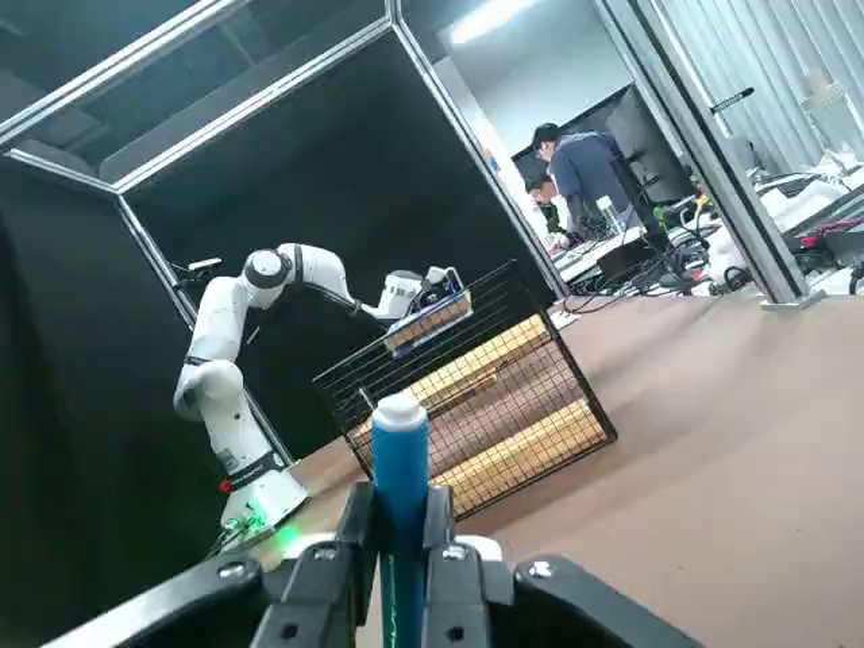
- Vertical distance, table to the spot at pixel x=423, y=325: 232 mm
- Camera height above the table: 264 mm
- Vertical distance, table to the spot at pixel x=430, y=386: 164 mm
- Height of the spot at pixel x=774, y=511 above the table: 0 mm
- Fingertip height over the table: 213 mm
